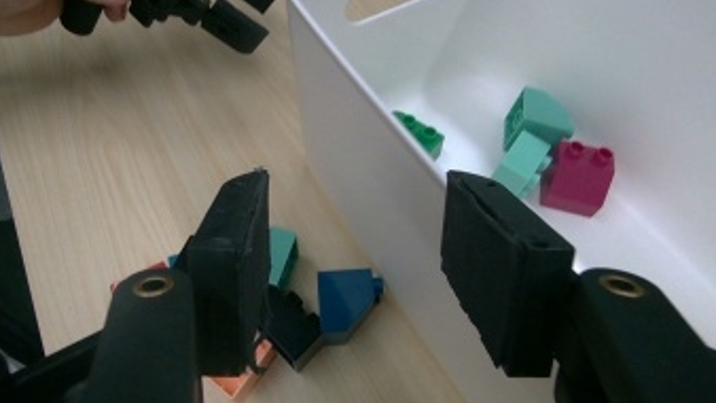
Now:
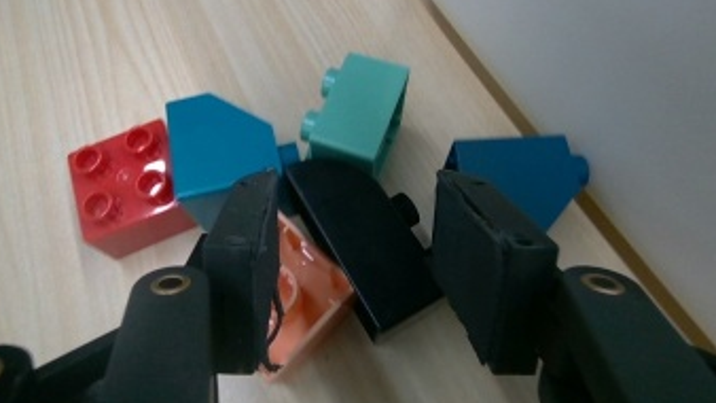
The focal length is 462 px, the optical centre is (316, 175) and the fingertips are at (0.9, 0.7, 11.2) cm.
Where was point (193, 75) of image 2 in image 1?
[178, 226]
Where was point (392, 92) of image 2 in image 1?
[288, 247]
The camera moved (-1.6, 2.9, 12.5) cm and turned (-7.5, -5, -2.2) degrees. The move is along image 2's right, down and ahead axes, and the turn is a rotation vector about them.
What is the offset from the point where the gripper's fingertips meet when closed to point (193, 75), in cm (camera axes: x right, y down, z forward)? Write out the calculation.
Match in image 1: (178, 226)
Lens distortion: small
With the camera's turn undone = (178, 226) rotated by (7.5, 5, 2.2) degrees = (221, 160)
Shift in y = 160 - 75 = 85 px
Pixels from centre = 160 - 175 = -15 px
Depth = (focal length * move down - pixels from centre * move ahead) / shift = (462 * 2.9 - (-15) * 12.5) / 85 = (1339.8 - (-187.5)) / 85 = 1527.3 / 85 = 18.0 cm
Right of the camera = (x - centre x) * depth / focal length = (193 - 316) * 18.0 / 462 = -4.8 cm
Down from the camera = (y - centre y) * depth / focal length = (75 - 175) * 18.0 / 462 = -3.9 cm
Offset = (right, down, depth) - fingertips = (-4.8, -3.9, 18.0) - (0.9, 0.7, 11.2) = (-5.7, -4.6, 6.8) cm
Would the fingertips close on that exact spot? no
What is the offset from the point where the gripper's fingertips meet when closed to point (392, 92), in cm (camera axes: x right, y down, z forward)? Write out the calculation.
Match in image 1: (288, 247)
Lens distortion: small
With the camera's turn undone = (288, 247) rotated by (7.5, 5, 2.2) degrees = (327, 186)
Shift in y = 186 - 92 = 94 px
Pixels from centre = 186 - 175 = 11 px
Depth = (focal length * move down - pixels from centre * move ahead) / shift = (462 * 2.9 - 11 * 12.5) / 94 = (1339.8 - 137.5) / 94 = 1202.3 / 94 = 12.8 cm
Right of the camera = (x - centre x) * depth / focal length = (392 - 316) * 12.8 / 462 = 2.1 cm
Down from the camera = (y - centre y) * depth / focal length = (92 - 175) * 12.8 / 462 = -2.3 cm
Offset = (right, down, depth) - fingertips = (2.1, -2.3, 12.8) - (0.9, 0.7, 11.2) = (1.2, -3.0, 1.6) cm
Would the fingertips close on that exact spot? no
